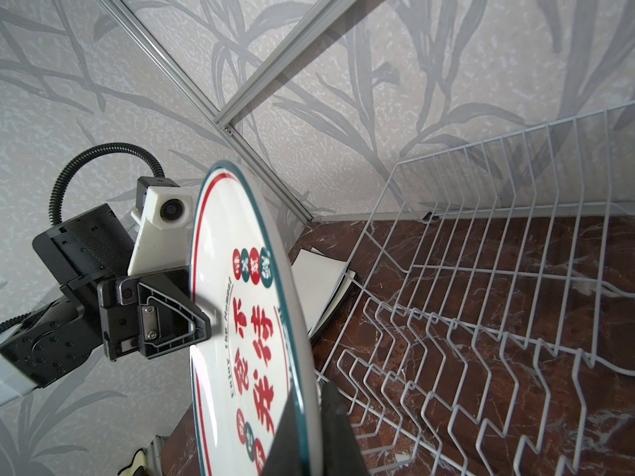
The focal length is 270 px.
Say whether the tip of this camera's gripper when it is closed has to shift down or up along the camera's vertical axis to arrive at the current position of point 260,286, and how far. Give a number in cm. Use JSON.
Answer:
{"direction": "up", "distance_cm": 2.9}

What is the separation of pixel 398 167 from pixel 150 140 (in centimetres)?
61.4

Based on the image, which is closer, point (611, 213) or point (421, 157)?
point (611, 213)

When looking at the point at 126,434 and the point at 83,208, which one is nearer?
the point at 83,208

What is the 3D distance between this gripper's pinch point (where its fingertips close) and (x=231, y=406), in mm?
107

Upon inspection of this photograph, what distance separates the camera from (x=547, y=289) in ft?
1.13

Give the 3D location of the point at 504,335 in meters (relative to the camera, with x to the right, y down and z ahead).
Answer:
(0.212, 0.104, 0.309)

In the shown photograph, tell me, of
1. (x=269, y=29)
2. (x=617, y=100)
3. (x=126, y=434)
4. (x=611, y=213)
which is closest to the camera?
(x=617, y=100)

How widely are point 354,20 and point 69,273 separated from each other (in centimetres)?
46.1

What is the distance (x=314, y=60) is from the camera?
1.545 feet

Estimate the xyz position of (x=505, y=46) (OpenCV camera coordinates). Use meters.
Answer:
(0.221, -0.211, 0.322)

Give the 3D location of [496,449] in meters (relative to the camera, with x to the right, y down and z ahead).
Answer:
(0.189, 0.209, 0.285)

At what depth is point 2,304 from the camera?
53.1cm

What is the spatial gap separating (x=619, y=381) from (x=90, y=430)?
37.71 inches

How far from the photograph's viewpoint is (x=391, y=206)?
65.9 centimetres

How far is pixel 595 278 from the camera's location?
12.70 inches

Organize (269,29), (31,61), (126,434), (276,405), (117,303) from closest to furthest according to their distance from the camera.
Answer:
(276,405), (117,303), (269,29), (31,61), (126,434)

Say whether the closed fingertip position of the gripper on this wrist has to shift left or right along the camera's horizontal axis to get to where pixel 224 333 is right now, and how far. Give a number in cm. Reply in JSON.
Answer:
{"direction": "left", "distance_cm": 6.1}

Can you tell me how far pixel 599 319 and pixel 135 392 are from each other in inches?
35.78

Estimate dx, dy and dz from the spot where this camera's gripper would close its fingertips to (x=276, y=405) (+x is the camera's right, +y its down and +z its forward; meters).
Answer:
(-0.015, 0.017, 0.023)

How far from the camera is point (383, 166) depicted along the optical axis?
57.7 cm

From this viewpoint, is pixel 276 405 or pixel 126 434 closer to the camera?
pixel 276 405

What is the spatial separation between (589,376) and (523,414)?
0.07m

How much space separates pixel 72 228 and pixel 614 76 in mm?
569

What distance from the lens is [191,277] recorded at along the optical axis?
22.2cm

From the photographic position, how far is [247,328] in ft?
0.49

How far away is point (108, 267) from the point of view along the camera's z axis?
10.44 inches
